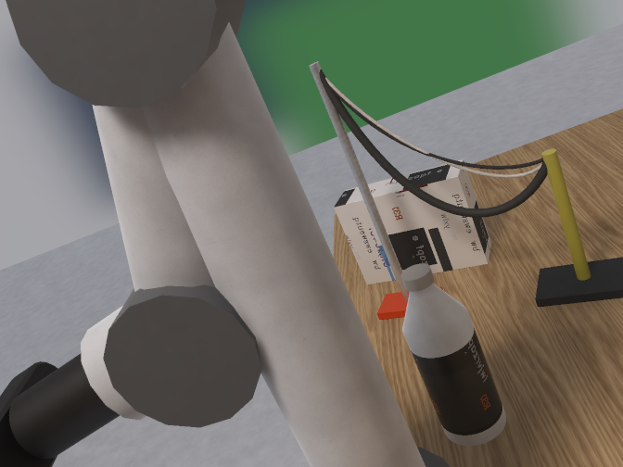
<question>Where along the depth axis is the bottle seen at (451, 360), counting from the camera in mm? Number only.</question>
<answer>609</answer>
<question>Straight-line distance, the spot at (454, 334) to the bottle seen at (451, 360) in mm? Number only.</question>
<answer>29</answer>
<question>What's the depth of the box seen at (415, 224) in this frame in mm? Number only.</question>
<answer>966</answer>
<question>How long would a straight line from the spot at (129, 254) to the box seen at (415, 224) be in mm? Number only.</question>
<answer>658</answer>
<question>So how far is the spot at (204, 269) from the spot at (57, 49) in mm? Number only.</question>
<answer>141</answer>
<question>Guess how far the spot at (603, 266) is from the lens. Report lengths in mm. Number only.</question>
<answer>812</answer>
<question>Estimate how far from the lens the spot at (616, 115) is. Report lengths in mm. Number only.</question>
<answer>1272</answer>
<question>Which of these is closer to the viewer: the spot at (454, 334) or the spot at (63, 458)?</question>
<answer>spot at (454, 334)</answer>
